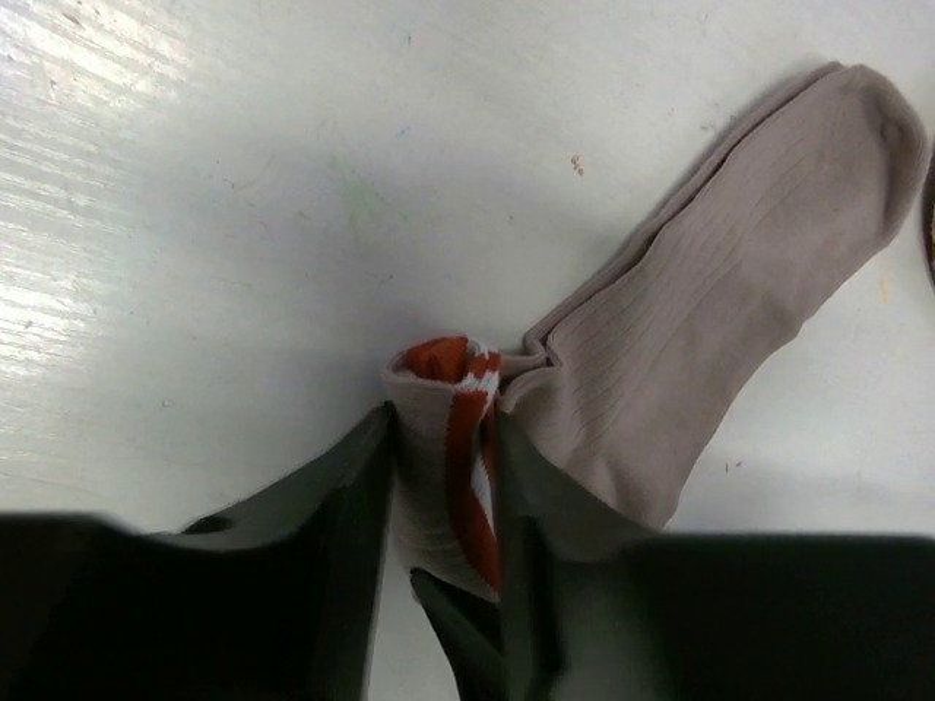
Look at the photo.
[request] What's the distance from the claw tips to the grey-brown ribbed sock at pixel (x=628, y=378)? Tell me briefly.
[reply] It's 72 mm.
